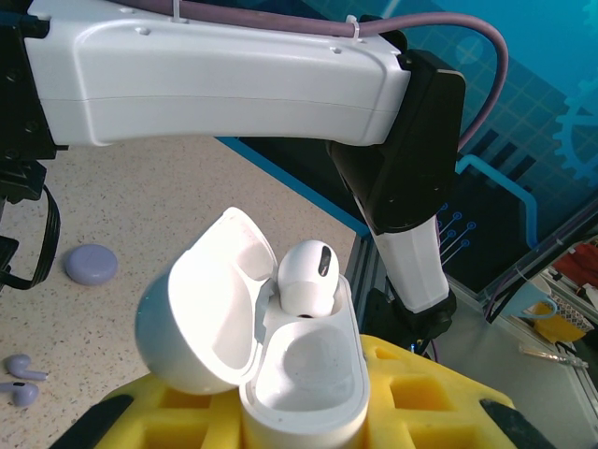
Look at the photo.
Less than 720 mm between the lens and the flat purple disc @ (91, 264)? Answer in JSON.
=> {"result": true}
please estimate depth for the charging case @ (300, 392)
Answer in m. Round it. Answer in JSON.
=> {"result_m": 0.06}
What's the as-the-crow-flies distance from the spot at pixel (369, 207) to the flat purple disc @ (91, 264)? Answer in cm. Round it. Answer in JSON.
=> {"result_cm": 30}
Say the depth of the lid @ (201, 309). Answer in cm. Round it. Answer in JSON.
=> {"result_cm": 6}
